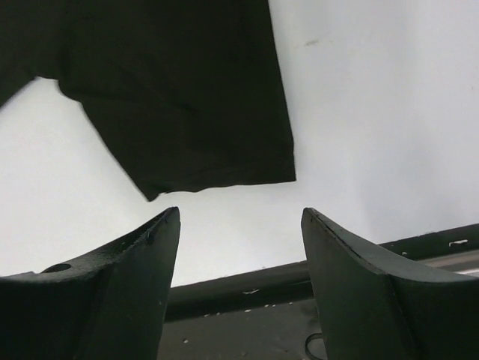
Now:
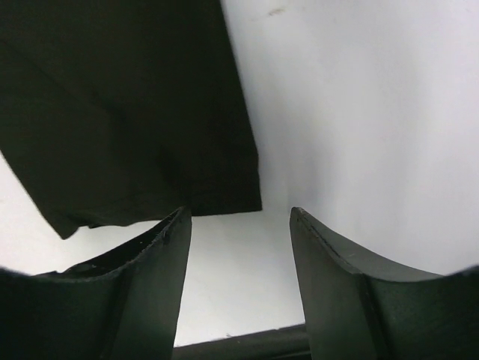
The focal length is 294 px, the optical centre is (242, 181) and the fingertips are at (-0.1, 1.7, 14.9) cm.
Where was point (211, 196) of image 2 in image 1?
[260, 171]
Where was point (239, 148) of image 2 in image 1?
[281, 138]
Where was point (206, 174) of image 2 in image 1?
[257, 156]
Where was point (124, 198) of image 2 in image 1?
[197, 172]
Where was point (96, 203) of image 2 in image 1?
[175, 176]
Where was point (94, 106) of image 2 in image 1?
[177, 107]
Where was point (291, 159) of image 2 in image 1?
[318, 145]
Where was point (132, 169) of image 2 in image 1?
[204, 152]
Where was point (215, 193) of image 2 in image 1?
[263, 169]
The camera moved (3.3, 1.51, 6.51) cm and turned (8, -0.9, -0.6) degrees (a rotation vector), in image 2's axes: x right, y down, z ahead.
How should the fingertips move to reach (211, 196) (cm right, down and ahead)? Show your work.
Same point in image 1: (260, 171)
Lens distortion: small
Corrected for the turn = (260, 171) rotated by (-8, 0.9, 0.6) degrees = (265, 212)
Shift in x = 265 - 211 = 54 px
Pixels from centre = 265 - 242 = 23 px
Depth = (focal length * move right - pixels from centre * move ahead) / shift = (294 * 3.3 - 23 * 6.51) / 54 = (970.2 - 149.73) / 54 = 820.47 / 54 = 15.2 cm
Right of the camera = (x - centre x) * depth / focal length = (211 - 242) * 15.2 / 294 = -1.6 cm
Down from the camera = (y - centre y) * depth / focal length = (196 - 181) * 15.2 / 294 = 0.8 cm
From the fingertips = (right, down, depth) - fingertips = (-1.6, 0.8, 15.2) - (-0.1, 1.7, 14.9) = (-1.5, -0.9, 0.3) cm
Between the fingers? maybe
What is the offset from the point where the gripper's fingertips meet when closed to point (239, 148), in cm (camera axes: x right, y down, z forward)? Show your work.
Same point in image 1: (281, 138)
Lens distortion: small
Corrected for the turn = (281, 138) rotated by (-8, 0.9, 0.6) degrees = (286, 180)
Shift in x = 286 - 239 = 47 px
Pixels from centre = 286 - 242 = 44 px
Depth = (focal length * move right - pixels from centre * move ahead) / shift = (294 * 3.3 - 44 * 6.51) / 47 = (970.2 - 286.44) / 47 = 683.76 / 47 = 14.5 cm
Right of the camera = (x - centre x) * depth / focal length = (239 - 242) * 14.5 / 294 = -0.1 cm
Down from the camera = (y - centre y) * depth / focal length = (148 - 181) * 14.5 / 294 = -1.6 cm
From the fingertips = (right, down, depth) - fingertips = (-0.1, -1.6, 14.5) - (-0.1, 1.7, 14.9) = (0.0, -3.3, -0.4) cm
Between the fingers? no
